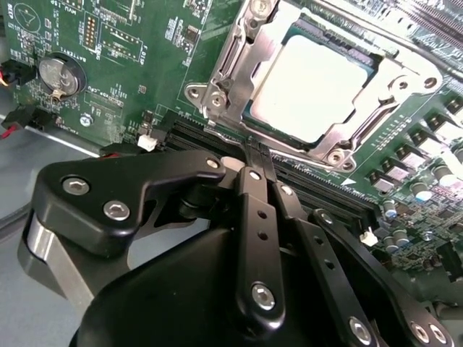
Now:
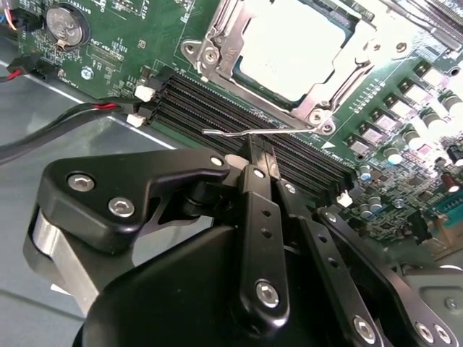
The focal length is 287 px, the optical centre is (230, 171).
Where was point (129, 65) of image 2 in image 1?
[129, 110]
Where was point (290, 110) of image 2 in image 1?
[307, 151]
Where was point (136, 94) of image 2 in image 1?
[139, 143]
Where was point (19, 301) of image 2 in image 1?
out of view
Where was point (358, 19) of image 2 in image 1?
[381, 57]
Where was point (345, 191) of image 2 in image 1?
[369, 230]
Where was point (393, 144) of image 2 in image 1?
[420, 179]
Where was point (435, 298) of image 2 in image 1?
out of view
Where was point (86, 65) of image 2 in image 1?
[84, 112]
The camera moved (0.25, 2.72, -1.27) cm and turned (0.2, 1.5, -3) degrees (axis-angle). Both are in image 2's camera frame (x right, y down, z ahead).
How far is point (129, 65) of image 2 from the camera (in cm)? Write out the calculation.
In image 1: (129, 110)
Lens distortion: small
Without the rotation = (129, 110) rotated by (-0.2, -1.5, 3) degrees = (124, 105)
Parallax in y = 105 − 65 = 40 px
Pixels from centre = 105 − 171 = -66 px
Depth = (focal length × move down − pixels from centre × move ahead) ÷ parallax = (287 × 2.72 − (-66) × (-1.27)) ÷ 40 = (780.64 − 83.82) ÷ 40 = 696.82 ÷ 40 = 17.4 cm
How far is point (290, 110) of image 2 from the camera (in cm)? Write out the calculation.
In image 1: (307, 151)
Lens distortion: small
Without the rotation = (307, 151) rotated by (-0.2, -1.5, 3) degrees = (300, 156)
Parallax in y = 156 − 110 = 46 px
Pixels from centre = 156 − 171 = -15 px
Depth = (focal length × move down − pixels from centre × move ahead) ÷ parallax = (287 × 2.72 − (-15) × (-1.27)) ÷ 46 = (780.64 − 19.05) ÷ 46 = 761.59 ÷ 46 = 16.6 cm
